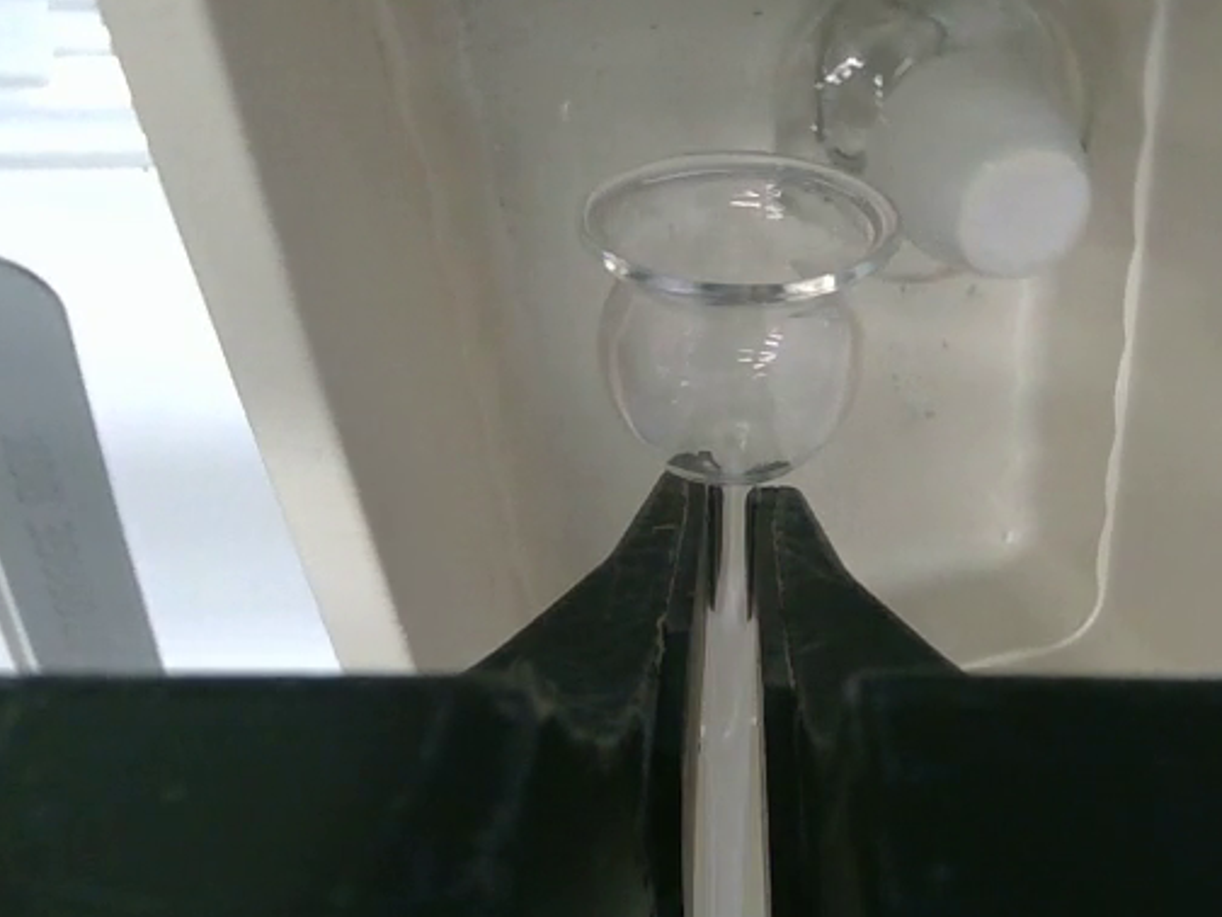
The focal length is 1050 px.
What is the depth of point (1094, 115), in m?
0.288
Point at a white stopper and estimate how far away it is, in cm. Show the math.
Pixel: (978, 168)
Endpoints: (910, 238), (1051, 98)
Span in the image = √((1051 − 910)² + (238 − 98)²) = 199 px
Physical span ≈ 4.1 cm
Depth = focal length × physical span / span in the image = 1050 × 4.1 / 199 = 21.6 cm
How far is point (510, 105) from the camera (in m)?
0.271
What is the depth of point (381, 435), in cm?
16.9
